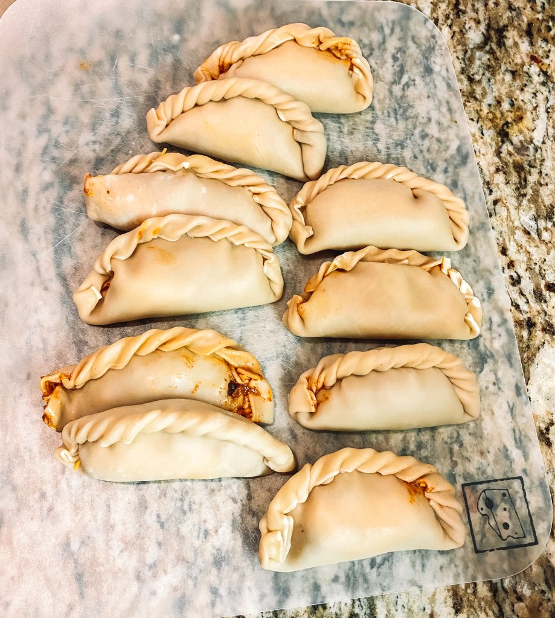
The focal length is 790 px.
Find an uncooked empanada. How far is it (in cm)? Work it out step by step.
Location: (170, 443)
Endpoints: (62, 440), (288, 449)
Size in the image = √((288 − 62)² + (449 − 440)²) = 226 px
Physical size ≈ 12.5 cm
Distance = focal length × physical size ÷ size in the image = 790 × 12.5 ÷ 226 = 43.7 cm
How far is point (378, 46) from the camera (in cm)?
55.1
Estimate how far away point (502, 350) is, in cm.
50.1
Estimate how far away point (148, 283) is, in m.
0.46
